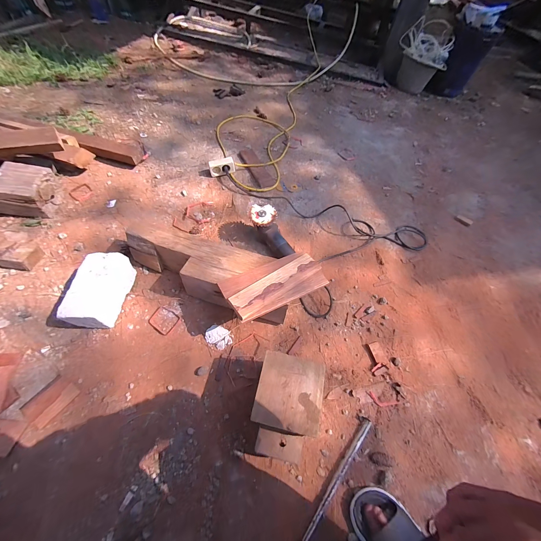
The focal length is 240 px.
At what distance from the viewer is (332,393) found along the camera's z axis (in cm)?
65.6

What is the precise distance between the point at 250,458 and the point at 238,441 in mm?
44

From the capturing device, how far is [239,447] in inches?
22.83

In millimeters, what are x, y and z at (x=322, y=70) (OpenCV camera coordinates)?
(403, -1546, 1890)

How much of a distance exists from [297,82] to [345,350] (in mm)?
1923

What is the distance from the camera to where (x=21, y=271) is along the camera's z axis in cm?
79.0

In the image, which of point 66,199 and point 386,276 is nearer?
point 386,276

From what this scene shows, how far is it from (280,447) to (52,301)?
2.516 feet

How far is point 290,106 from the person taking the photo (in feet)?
5.111

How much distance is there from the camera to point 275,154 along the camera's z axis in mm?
1198

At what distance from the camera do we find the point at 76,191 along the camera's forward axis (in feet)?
3.239

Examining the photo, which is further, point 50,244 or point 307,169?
point 307,169

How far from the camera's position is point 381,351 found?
0.730 metres

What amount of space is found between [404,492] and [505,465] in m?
0.278

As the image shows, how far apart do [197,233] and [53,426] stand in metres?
0.653

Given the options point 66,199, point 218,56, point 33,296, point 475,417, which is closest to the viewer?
point 475,417

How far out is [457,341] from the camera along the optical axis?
29.81 inches

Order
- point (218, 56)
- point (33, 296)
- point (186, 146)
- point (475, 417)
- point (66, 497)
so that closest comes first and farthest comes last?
1. point (66, 497)
2. point (475, 417)
3. point (33, 296)
4. point (186, 146)
5. point (218, 56)

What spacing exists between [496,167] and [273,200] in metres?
1.382

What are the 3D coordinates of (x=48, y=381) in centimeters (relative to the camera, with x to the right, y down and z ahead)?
(-56.4, 28.1, 62.0)

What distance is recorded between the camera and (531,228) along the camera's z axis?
1093 millimetres

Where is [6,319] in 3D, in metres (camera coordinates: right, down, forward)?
(-0.755, 0.141, 0.698)

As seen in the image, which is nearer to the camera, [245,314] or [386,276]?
[245,314]
